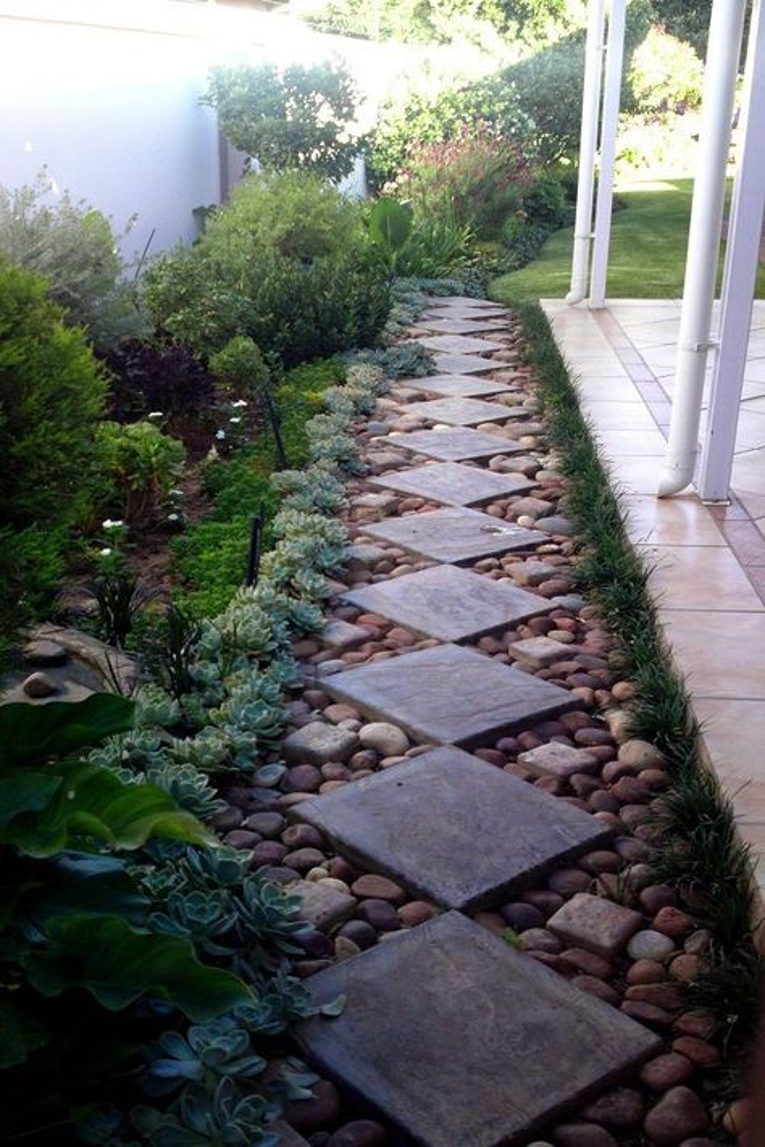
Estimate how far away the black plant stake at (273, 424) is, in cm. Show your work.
Edges: (265, 390), (286, 468)
Actual size ≈ 34.6 cm
Size in pixels = sqrt((286 - 265)^2 + (468 - 390)^2) = 81 px
Focal length ≈ 1230 px
Distance from the camera = focal length * actual size / size in pixels = 1230 * 34.6 / 81 = 525.4 cm
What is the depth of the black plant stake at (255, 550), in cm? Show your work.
Edges: (259, 507), (250, 586)
Actual size ≈ 24.9 cm
Size in pixels = sqrt((259 - 250)^2 + (586 - 507)^2) = 80 px
Distance from the camera = focal length * actual size / size in pixels = 1230 * 24.9 / 80 = 382.8 cm
